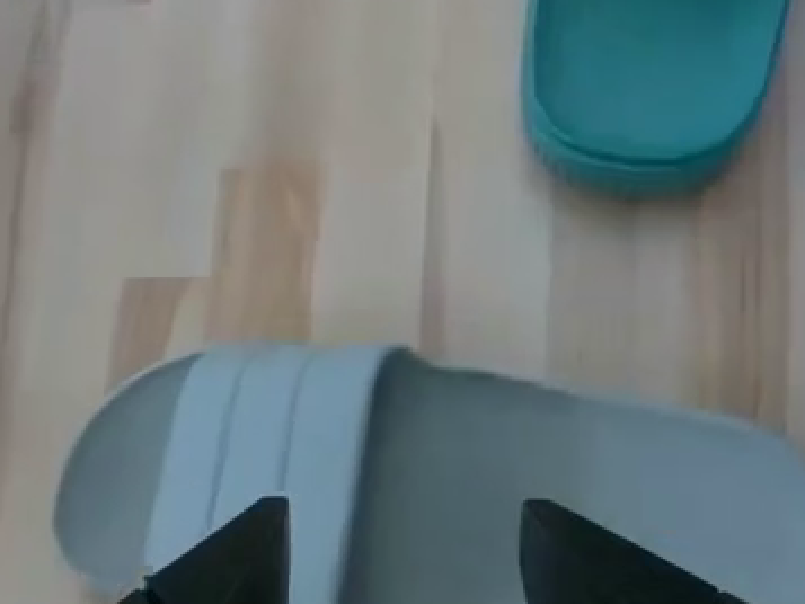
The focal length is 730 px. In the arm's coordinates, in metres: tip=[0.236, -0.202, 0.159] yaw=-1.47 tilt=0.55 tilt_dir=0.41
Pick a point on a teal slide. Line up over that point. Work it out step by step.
Teal slide: at (407, 447)
Going straight down, the gripper lands at: (446, 527)
Error right in the image ≈ -0.012 m
Error up in the image ≈ 0.026 m
Image right, in the arm's axes = (cos(yaw), sin(yaw)) = (cos(-1.47), sin(-1.47)) = (0.101, -0.995)
Image up, in the arm's axes = (-sin(yaw), cos(yaw)) = (0.995, 0.101)
Move = error right * image right + error up * image up = -0.012 * (0.101, -0.995) + 0.026 * (0.995, 0.101) = (0.025, 0.015) m
Goal = tip + move = (0.236, -0.202) + (0.025, 0.015) = (0.261, -0.187) m
Length of the move = sqrt(0.025^2 + 0.015^2) = 0.029 m
Lined up to begin with (within 0.02 m)? 0.029 >= 0.02, so no
